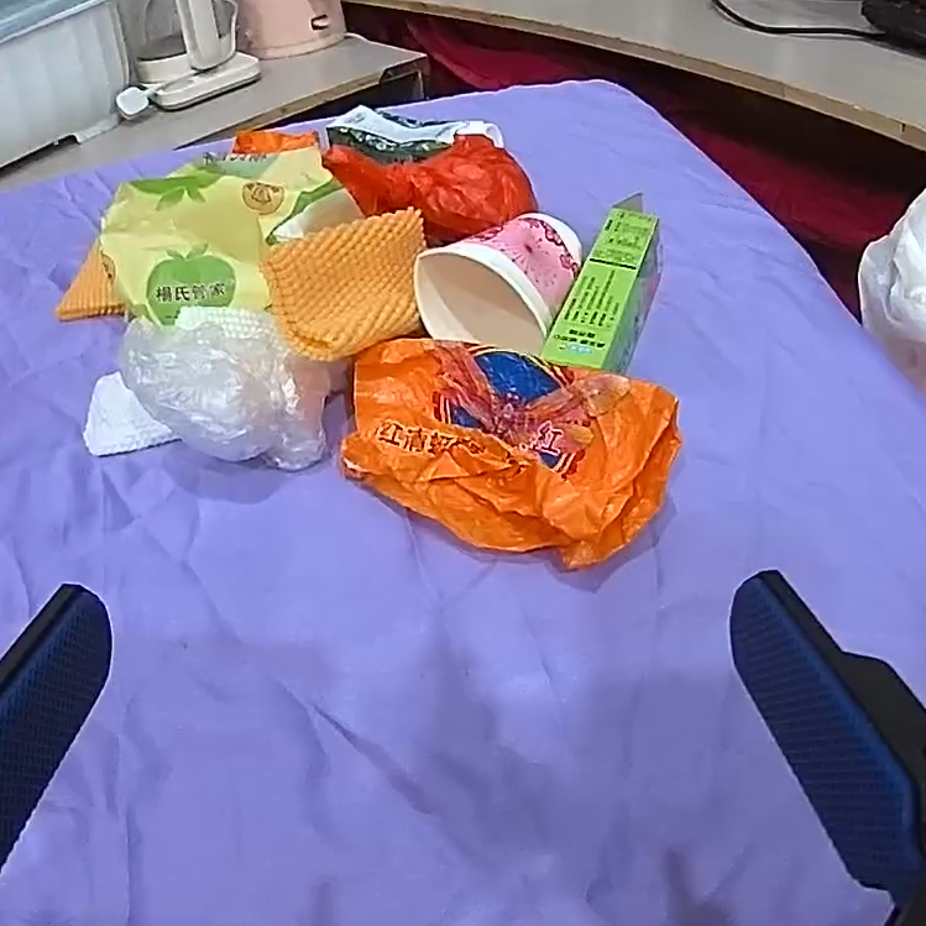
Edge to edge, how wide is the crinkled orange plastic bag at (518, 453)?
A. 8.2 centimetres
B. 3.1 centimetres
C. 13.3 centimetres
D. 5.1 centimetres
A.
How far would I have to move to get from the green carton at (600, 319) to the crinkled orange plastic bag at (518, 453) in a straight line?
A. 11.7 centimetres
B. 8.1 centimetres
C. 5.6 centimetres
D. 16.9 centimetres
B.
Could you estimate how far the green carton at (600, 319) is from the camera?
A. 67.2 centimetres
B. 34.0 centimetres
B.
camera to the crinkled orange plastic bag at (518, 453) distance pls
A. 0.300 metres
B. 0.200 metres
A.
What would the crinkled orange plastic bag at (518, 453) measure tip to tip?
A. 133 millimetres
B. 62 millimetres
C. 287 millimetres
A.
